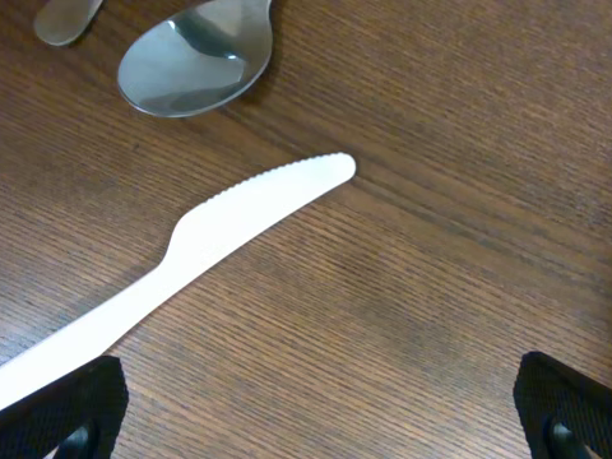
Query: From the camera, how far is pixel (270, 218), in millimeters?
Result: About 161 mm from the camera.
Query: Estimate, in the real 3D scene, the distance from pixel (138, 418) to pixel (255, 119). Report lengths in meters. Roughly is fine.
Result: Approximately 0.13 m.
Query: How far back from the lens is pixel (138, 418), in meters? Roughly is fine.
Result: 0.16 m from the camera.
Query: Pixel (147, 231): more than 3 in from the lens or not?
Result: yes
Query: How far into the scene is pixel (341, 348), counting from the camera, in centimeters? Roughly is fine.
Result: It's 16 cm away.
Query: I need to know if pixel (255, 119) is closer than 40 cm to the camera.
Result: yes
